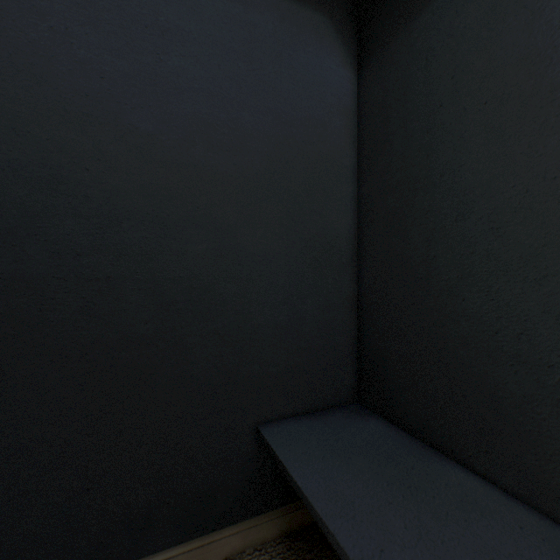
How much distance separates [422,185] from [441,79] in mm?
226

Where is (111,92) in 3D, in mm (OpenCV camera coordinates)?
(-362, -404, 602)

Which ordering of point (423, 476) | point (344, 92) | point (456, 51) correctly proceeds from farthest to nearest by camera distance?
point (344, 92)
point (456, 51)
point (423, 476)

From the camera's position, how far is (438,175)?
24.5 inches

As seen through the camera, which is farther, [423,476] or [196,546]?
[196,546]

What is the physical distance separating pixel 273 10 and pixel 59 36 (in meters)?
0.52

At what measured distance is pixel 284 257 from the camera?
30.3 inches

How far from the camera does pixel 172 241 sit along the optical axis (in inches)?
25.7

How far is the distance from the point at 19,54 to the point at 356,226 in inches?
33.6

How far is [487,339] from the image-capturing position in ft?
1.74

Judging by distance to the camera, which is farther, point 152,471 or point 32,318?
point 152,471

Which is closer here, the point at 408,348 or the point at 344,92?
the point at 408,348

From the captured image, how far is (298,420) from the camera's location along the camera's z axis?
763 millimetres

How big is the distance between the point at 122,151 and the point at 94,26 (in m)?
0.26

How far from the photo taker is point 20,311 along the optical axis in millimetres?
540

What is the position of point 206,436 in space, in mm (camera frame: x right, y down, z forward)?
(-181, 381, 684)

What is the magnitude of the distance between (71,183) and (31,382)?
1.32 ft

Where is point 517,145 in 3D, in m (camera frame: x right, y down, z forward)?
(0.41, -0.23, 0.49)

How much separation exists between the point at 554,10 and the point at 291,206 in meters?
0.57

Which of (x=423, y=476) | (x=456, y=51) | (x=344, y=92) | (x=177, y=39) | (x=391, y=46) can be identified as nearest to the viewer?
(x=423, y=476)

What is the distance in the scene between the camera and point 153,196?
64 cm

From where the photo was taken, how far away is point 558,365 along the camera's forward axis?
0.44m

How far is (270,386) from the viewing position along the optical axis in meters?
0.75
